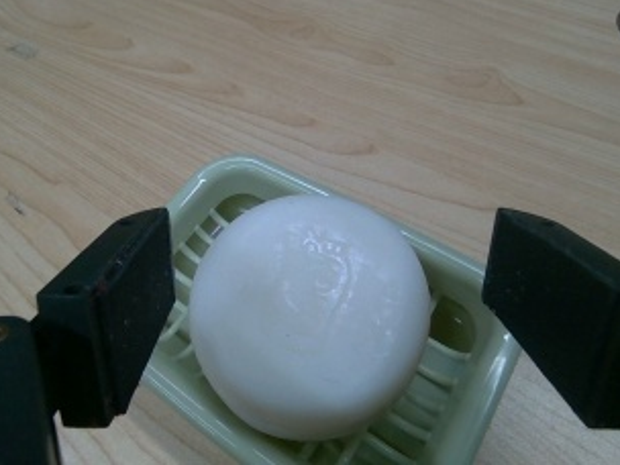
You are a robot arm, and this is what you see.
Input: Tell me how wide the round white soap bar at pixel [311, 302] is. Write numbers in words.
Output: Six centimetres
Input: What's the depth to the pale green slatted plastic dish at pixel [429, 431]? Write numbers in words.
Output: Twelve centimetres
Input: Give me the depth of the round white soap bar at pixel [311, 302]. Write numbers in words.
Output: Eleven centimetres
